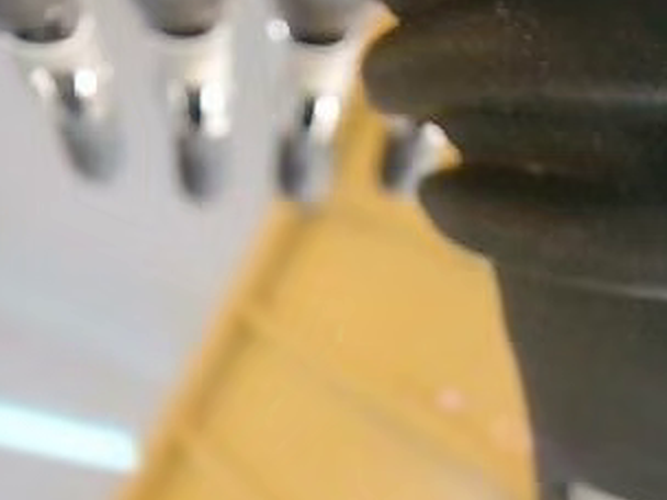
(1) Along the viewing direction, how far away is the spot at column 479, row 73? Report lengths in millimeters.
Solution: Around 70 mm
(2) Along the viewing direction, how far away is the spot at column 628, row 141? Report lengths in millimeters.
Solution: Around 66 mm
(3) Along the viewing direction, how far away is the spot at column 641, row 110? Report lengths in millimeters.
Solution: Around 62 mm
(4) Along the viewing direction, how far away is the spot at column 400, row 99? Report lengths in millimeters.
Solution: Around 81 mm
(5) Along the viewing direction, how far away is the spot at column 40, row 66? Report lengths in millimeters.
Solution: Around 131 mm
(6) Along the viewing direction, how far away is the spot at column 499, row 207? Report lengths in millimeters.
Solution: Around 77 mm
